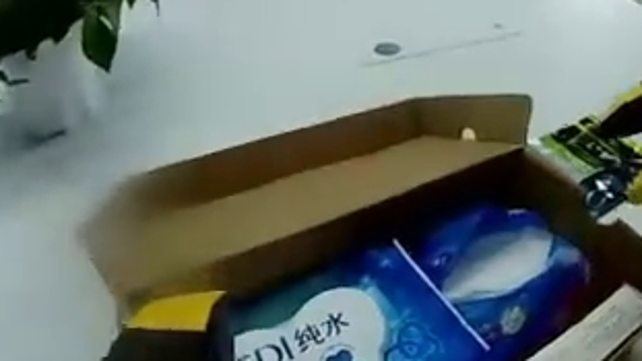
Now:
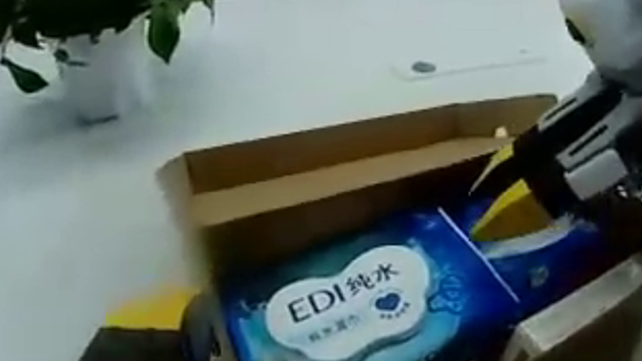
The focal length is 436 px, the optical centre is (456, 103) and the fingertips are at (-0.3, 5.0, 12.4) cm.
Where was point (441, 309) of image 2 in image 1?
out of view
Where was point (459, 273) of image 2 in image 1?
[419, 321]
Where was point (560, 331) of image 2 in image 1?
out of view
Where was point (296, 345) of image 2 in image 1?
out of view
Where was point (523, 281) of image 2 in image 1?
[493, 327]
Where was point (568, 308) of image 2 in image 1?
out of view
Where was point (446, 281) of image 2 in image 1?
[405, 332]
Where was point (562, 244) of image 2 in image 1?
[538, 282]
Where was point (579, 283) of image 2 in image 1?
[558, 330]
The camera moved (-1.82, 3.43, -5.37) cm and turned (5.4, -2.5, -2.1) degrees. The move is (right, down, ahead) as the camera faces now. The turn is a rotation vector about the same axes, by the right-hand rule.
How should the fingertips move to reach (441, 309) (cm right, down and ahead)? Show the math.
Same point in image 1: out of view, so can't triangulate
Estimated depth ≈ 24.1 cm
Right of the camera ≈ -0.9 cm
Down from the camera ≈ 12.4 cm
Offset = (right, down, depth) - fingertips = (-0.9, 12.4, 24.1) - (-0.3, 5.0, 12.4) = (-0.6, 7.4, 11.7) cm
If I closed now, would that point be between the fingertips? no
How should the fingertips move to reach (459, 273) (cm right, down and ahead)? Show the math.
Same point in image 1: (419, 321)
Lens distortion: too large to triangulate
Estimated depth ≈ 26.6 cm
Right of the camera ≈ 0.2 cm
Down from the camera ≈ 11.0 cm
Offset = (right, down, depth) - fingertips = (0.2, 11.0, 26.6) - (-0.3, 5.0, 12.4) = (0.5, 6.0, 14.2) cm
If I closed now, would that point be between the fingertips? no
